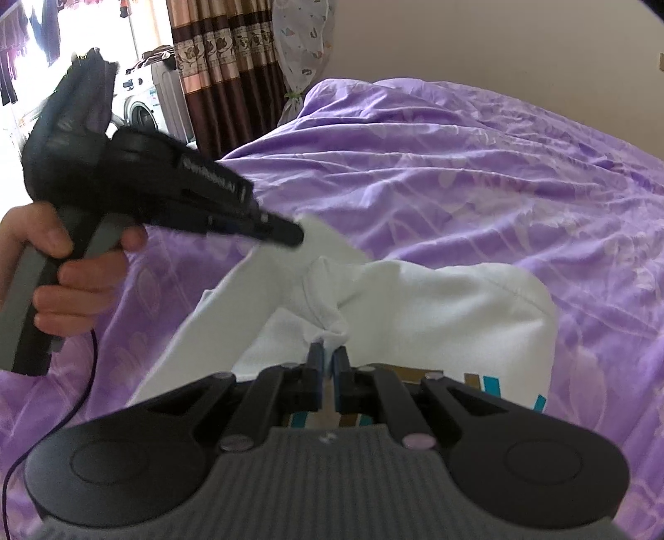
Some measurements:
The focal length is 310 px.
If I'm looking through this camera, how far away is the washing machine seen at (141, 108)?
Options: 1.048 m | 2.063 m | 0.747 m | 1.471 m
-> 1.471 m
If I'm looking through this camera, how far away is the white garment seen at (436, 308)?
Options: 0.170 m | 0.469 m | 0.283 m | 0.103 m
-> 0.170 m
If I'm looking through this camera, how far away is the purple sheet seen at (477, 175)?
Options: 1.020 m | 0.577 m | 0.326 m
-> 0.326 m
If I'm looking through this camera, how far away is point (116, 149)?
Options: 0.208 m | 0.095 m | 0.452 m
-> 0.095 m
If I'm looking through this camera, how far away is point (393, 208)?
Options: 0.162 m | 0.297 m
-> 0.297 m
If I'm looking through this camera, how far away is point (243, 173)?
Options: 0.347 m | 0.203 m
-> 0.347 m
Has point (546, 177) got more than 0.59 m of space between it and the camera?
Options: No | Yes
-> No
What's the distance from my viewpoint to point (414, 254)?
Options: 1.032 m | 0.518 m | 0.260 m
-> 0.260 m
